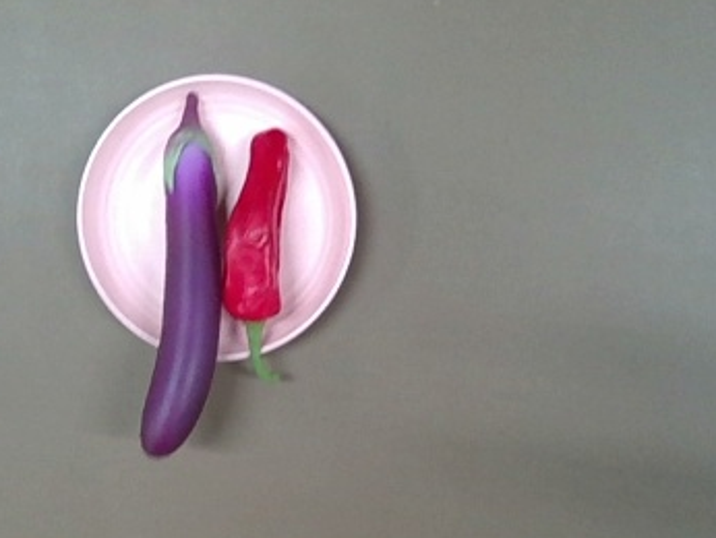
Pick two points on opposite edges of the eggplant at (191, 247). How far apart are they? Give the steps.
Actual size ≈ 22.2 cm
Endpoints: (174, 449), (202, 126)
Apparent size = √((202 - 174)² + (449 - 126)²) = 324 px
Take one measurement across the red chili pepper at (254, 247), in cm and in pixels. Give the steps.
Actual size ≈ 14.8 cm
Endpoints: (250, 347), (260, 133)
Apparent size = √((260 - 250)² + (347 - 133)²) = 214 px
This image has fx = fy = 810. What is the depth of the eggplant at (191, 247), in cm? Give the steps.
Depth = focal length · actual size / apparent size = 810 · 22.2 / 324 = 55.5 cm
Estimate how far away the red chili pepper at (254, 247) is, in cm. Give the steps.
Depth = focal length · actual size / apparent size = 810 · 14.8 / 214 = 56.0 cm
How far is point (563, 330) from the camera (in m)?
0.58
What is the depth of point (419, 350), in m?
0.59
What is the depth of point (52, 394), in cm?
61.9
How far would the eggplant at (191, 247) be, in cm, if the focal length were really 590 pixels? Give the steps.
Depth = focal length · actual size / apparent size = 590 · 22.2 / 324 = 40.4 cm
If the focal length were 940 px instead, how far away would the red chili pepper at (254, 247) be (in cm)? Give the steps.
Depth = focal length · actual size / apparent size = 940 · 14.8 / 214 = 65.0 cm
